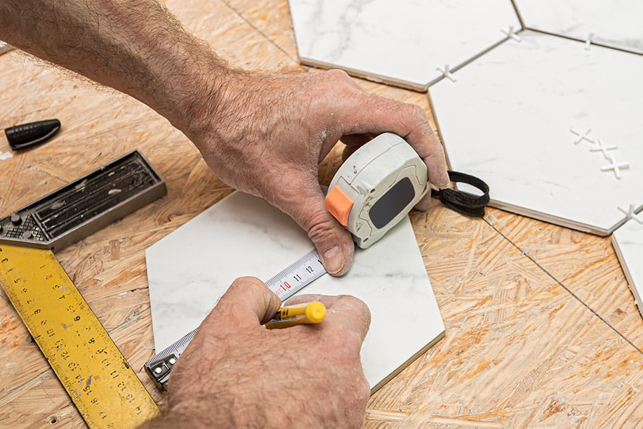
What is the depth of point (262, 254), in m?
0.855
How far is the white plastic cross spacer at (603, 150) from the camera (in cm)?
89.8
